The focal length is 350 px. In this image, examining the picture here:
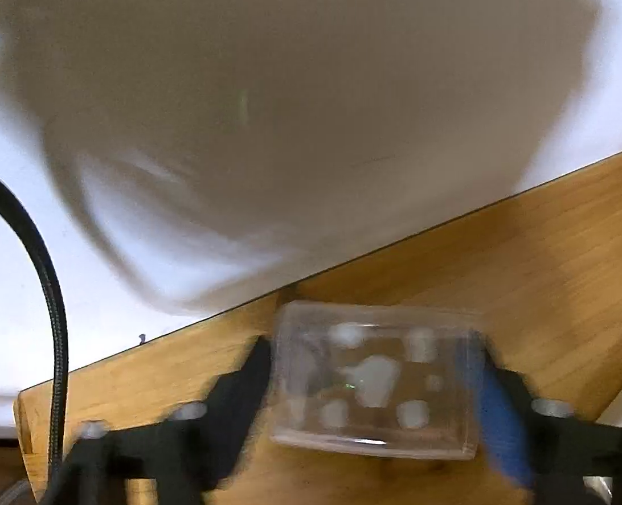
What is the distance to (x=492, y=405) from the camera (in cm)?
8.3

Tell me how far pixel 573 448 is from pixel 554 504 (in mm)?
19

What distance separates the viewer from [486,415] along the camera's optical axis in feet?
0.284

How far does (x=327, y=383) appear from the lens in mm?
107

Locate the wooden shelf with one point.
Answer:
(592, 258)

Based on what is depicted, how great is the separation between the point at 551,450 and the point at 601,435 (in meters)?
0.016

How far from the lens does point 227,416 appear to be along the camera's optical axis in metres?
0.086

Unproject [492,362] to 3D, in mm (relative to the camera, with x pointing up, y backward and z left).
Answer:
(-34, -93, -55)

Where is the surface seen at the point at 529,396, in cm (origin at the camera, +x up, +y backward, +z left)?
(-4.0, -7.5, -5.8)

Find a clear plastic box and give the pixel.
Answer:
(373,380)

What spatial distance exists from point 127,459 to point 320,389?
0.065 m

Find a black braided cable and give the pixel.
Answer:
(58, 325)

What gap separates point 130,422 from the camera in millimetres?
117

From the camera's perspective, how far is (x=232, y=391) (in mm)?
94

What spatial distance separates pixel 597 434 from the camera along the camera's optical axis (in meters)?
0.054

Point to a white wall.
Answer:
(307,41)

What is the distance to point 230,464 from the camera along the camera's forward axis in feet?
0.256
